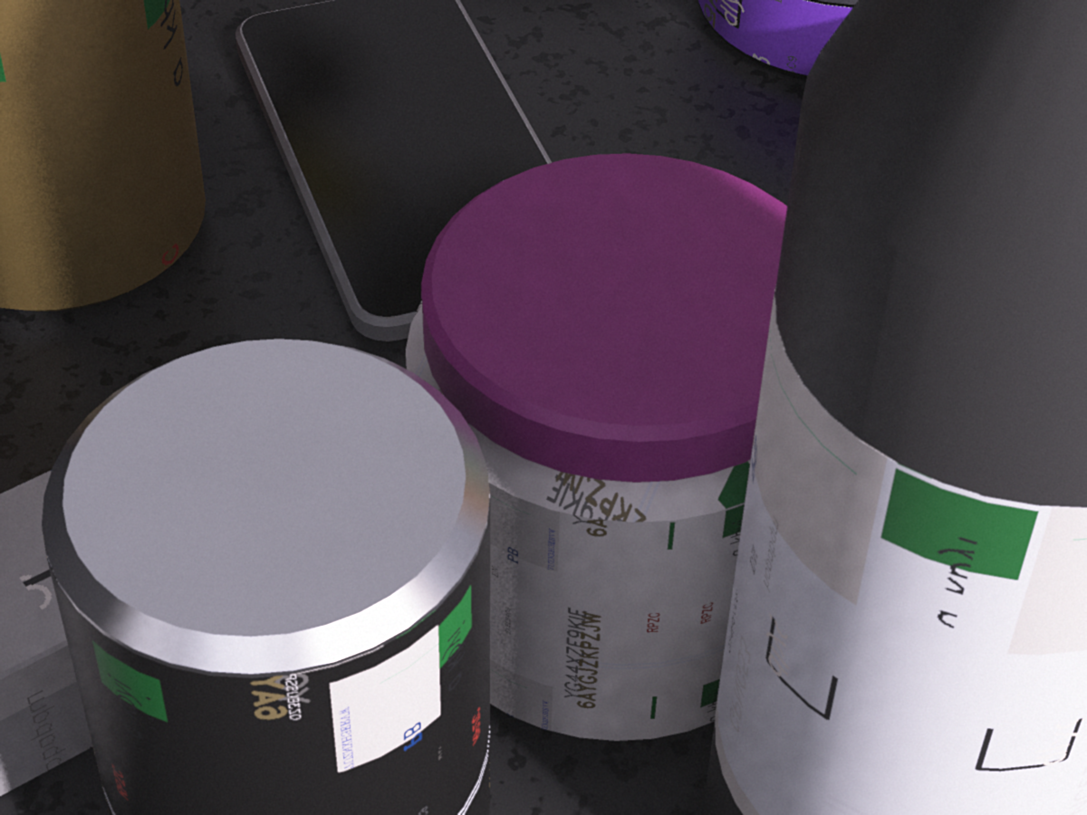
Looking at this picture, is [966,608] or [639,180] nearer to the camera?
[966,608]

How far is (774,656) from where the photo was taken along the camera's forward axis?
1.094 ft

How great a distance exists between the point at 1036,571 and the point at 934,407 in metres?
0.03

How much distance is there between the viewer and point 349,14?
598 millimetres

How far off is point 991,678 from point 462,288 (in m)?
0.13

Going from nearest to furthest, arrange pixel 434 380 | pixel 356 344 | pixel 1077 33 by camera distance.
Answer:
pixel 1077 33 < pixel 434 380 < pixel 356 344

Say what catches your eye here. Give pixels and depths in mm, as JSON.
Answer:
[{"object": "can", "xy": [278, 587], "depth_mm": 315}]

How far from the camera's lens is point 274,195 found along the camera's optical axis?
1.810 ft

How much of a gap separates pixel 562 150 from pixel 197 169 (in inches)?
4.18

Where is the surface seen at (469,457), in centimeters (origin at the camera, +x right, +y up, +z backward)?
(-1.2, -0.8, -33.7)

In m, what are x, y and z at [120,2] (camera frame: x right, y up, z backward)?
(-0.097, 0.093, -0.460)

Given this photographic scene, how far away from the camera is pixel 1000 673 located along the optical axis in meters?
0.30

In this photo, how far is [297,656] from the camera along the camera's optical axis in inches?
12.16

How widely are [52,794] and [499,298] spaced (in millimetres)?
142

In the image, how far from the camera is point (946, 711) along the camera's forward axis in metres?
0.31

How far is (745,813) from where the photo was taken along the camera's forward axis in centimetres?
36.8

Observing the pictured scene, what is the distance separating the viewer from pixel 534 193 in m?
0.41
